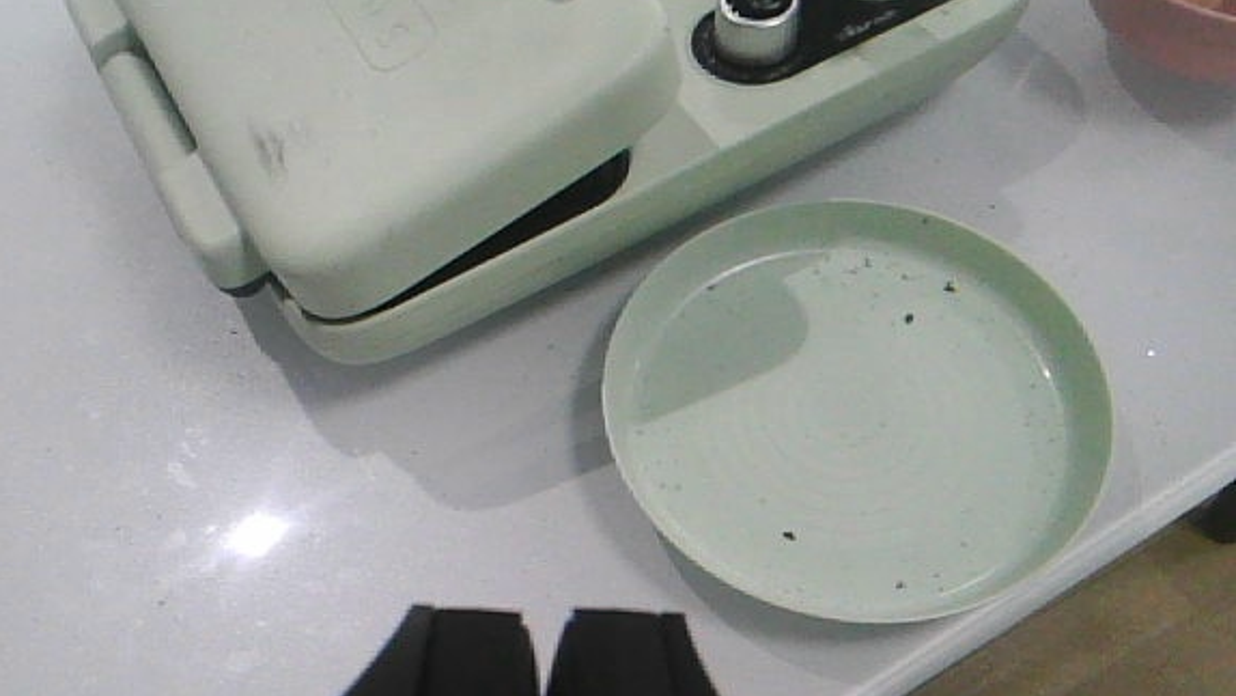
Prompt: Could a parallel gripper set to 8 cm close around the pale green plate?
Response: nope

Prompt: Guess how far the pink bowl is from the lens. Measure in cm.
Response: 44.8 cm, roughly.

